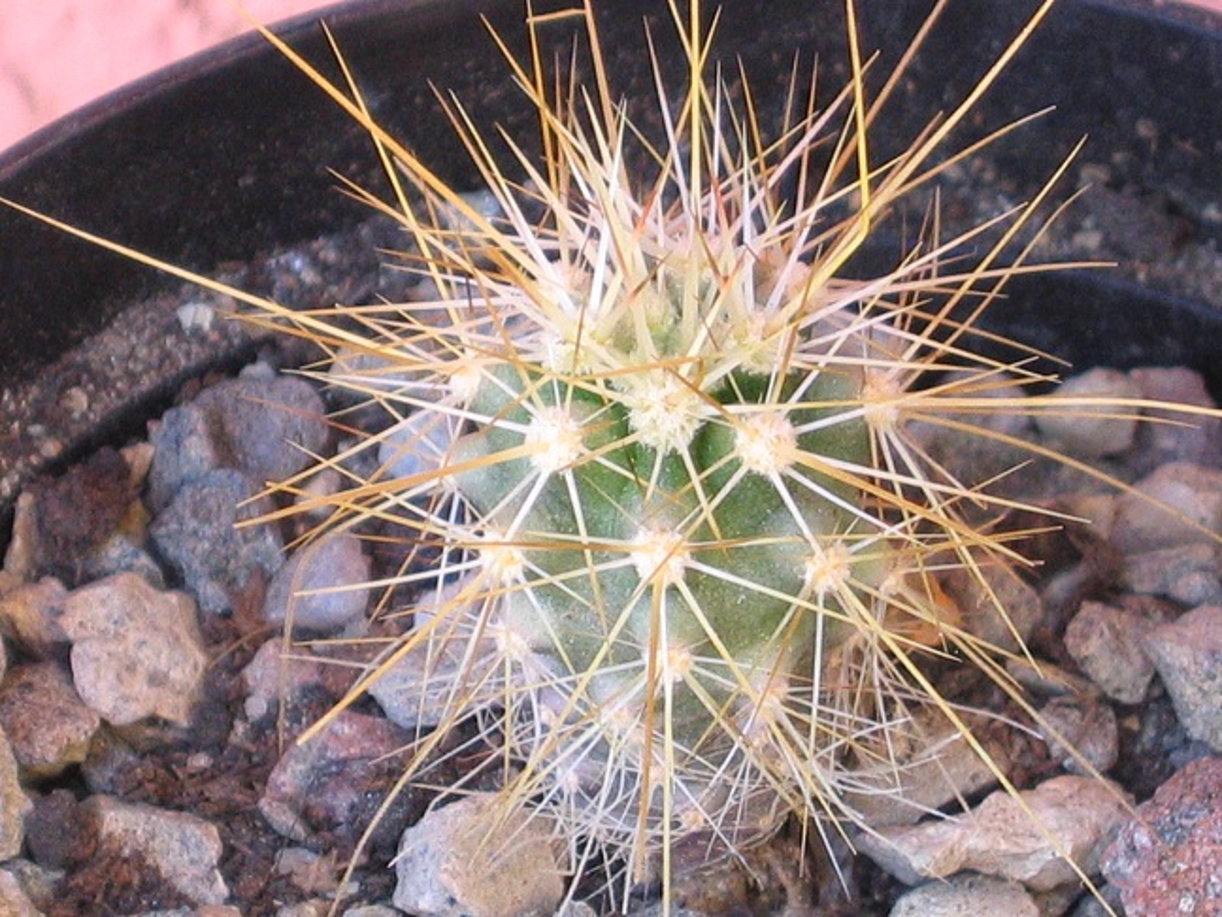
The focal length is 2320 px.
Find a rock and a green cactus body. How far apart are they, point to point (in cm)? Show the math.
Rock: pixel (1007, 836), depth ≈ 16.4 cm
Green cactus body: pixel (664, 546), depth ≈ 14.0 cm
Offset across the image ≈ 3.3 cm
Depth offset = 16.4 - 14.0 = 2.4 cm
Total distance = √(offset across the image² + depth offset²) = √(3.3² + 2.4²) = 4.1 cm
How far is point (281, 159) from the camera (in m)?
0.201
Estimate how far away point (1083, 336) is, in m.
0.208
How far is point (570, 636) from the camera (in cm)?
15.0
